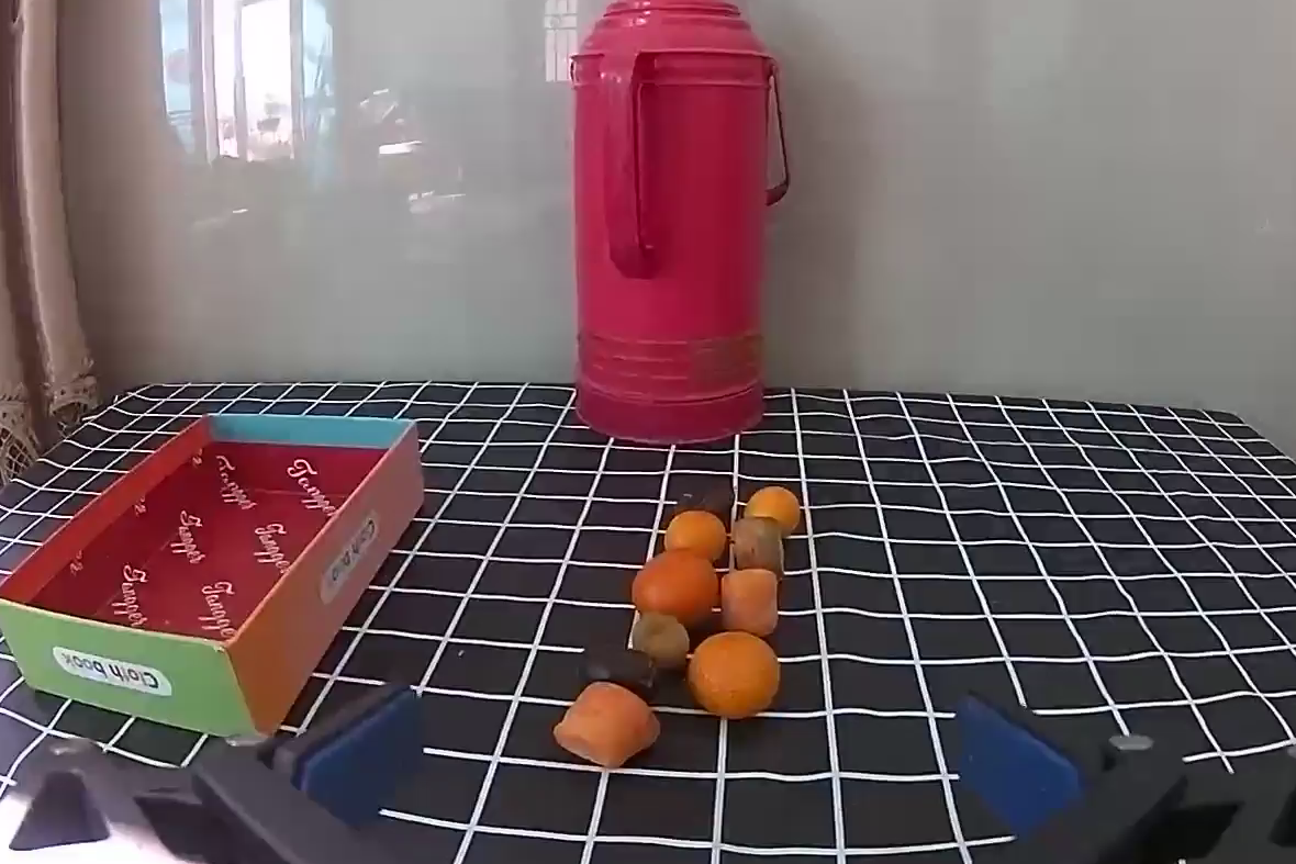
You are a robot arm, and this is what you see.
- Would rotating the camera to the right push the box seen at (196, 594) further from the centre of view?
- yes
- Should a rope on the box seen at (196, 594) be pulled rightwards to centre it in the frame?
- yes
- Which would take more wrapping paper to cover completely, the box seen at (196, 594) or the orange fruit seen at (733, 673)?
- the box
